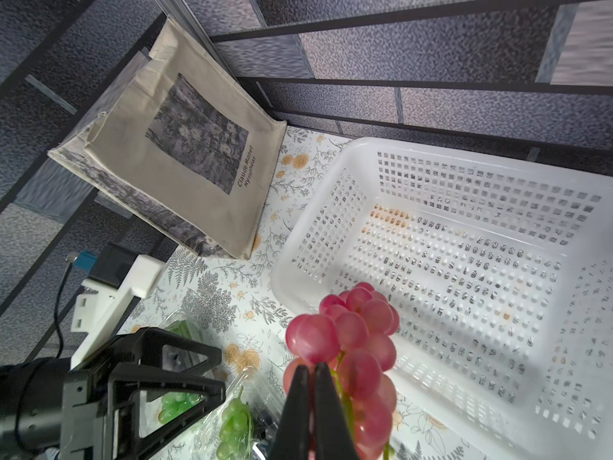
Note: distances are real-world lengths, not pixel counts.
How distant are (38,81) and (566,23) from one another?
742mm

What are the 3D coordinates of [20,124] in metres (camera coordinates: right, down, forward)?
(-0.486, -0.168, 0.439)

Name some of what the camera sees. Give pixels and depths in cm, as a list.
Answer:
- white basket (415, 153): 35.3 cm

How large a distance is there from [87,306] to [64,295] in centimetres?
49.6

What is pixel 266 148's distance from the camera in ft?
2.07

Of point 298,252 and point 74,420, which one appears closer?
point 74,420

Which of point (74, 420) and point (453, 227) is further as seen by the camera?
point (453, 227)

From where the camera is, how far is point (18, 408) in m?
0.18

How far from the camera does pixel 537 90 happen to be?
31.8cm

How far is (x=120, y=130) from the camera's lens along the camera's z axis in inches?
15.10

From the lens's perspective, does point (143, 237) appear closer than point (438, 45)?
No

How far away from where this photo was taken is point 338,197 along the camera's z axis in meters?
0.41

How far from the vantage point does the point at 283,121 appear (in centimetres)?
67.3

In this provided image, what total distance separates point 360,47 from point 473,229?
0.31 m

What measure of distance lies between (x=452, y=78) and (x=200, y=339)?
22.99 inches

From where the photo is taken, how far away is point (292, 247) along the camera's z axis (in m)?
0.37

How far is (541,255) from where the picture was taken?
12.84 inches

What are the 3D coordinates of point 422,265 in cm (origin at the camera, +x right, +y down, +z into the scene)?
(17.2, 4.8, 38.1)
